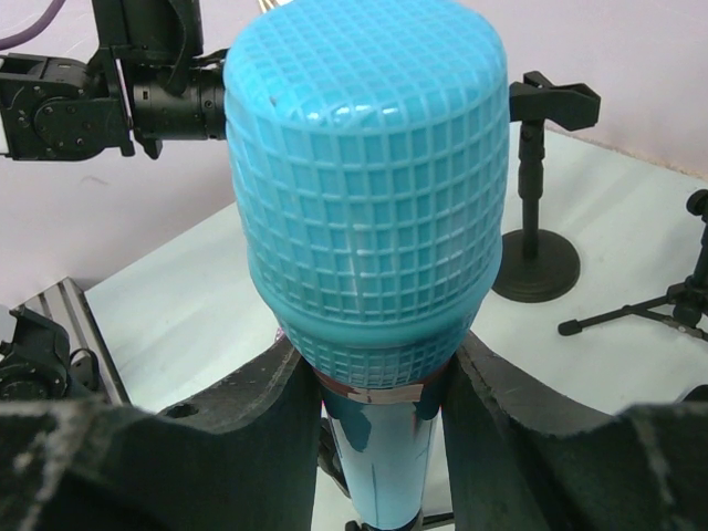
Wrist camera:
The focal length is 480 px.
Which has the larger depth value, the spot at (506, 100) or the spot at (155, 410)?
the spot at (155, 410)
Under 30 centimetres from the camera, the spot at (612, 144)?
no
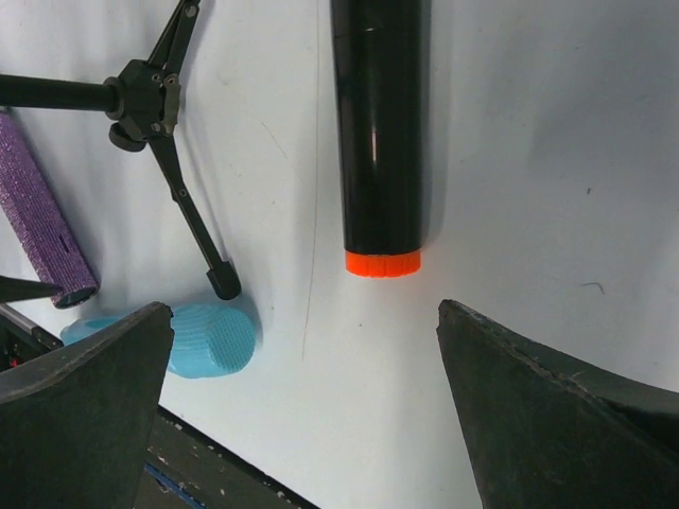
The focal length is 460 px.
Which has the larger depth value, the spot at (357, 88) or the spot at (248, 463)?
the spot at (248, 463)
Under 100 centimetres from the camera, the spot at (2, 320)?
yes
